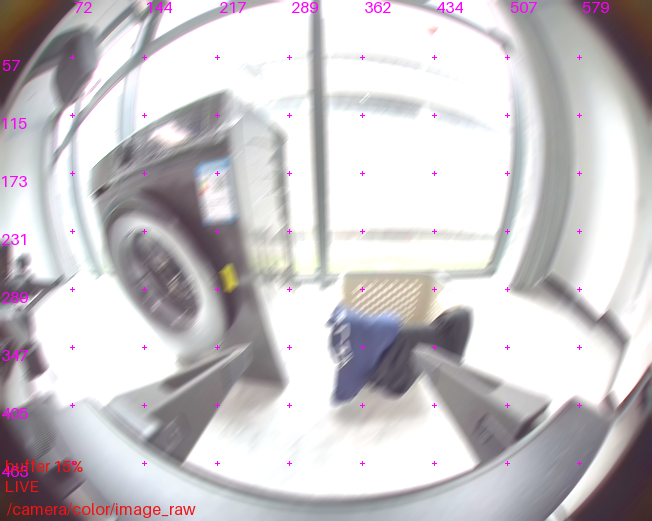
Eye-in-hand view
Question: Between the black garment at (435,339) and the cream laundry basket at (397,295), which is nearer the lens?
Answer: It's the black garment.

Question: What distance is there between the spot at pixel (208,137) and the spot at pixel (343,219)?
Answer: 36.5 in

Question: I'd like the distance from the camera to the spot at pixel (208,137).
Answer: Roughly 8.5 in.

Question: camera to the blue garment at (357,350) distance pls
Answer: Depth: 15.9 in.

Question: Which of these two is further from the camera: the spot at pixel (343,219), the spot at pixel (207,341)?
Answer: Looks like the spot at pixel (343,219).

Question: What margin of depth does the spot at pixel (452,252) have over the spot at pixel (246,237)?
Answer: Around 34.4 in deeper.

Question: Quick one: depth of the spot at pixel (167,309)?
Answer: The depth is 17.3 in.

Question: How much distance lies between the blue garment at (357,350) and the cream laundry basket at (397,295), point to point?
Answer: roughly 13.4 in

